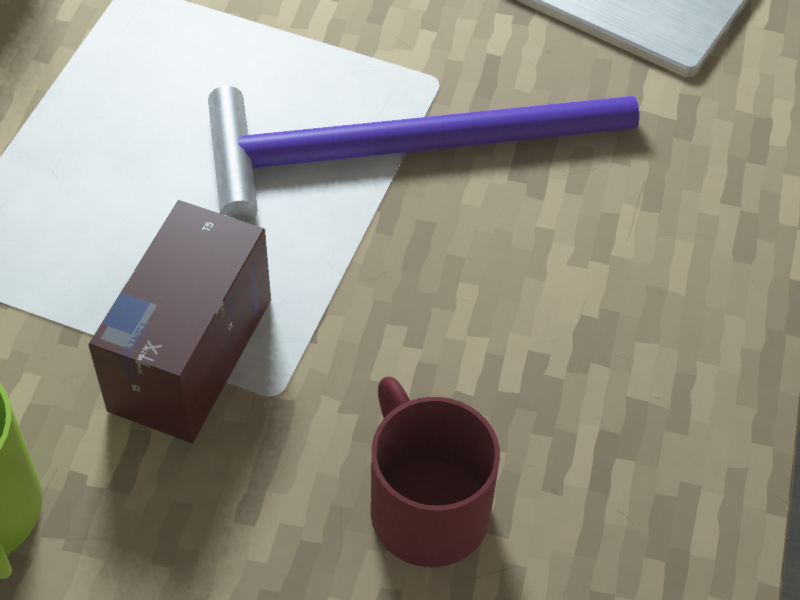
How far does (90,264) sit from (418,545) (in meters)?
0.323

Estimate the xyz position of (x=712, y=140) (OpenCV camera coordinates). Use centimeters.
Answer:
(23.7, -12.1, 112.1)

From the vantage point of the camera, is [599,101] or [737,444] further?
[599,101]

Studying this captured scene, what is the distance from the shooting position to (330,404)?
3.222 feet

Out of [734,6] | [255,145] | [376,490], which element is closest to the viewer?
[376,490]

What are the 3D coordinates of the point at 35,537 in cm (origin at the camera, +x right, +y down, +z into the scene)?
(-22.7, 14.8, 92.3)

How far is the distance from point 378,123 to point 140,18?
23.1cm

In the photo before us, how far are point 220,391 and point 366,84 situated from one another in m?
0.294

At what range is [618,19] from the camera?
117.5 centimetres

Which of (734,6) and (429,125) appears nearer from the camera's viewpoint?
(429,125)

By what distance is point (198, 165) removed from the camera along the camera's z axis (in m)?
1.095

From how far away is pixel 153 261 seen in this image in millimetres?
942

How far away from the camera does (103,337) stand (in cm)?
90.8

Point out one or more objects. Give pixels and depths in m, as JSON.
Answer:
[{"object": "box", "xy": [182, 320], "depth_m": 0.917}]

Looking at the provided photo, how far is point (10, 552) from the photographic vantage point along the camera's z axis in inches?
36.09

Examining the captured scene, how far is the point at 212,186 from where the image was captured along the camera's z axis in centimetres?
108.4

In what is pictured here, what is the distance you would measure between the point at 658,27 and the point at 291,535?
20.29 inches

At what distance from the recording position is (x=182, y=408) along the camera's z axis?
926mm
